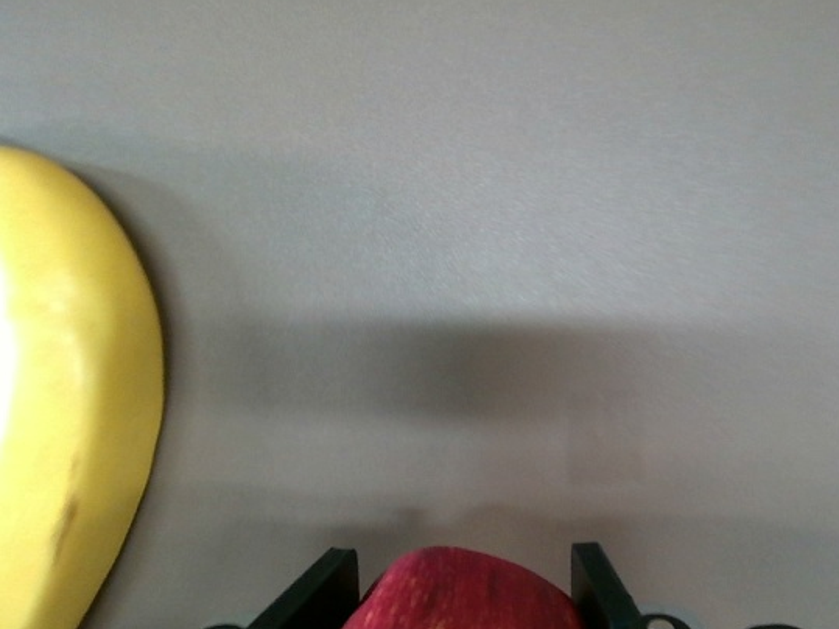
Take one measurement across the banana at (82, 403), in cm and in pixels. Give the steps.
Physical size ~ 13.1 cm
Endpoints: (82, 182), (82, 618)
Apparent size = 618 - 182 = 436 px
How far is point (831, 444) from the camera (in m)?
0.184
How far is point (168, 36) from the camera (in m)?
0.184
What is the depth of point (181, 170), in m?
0.187
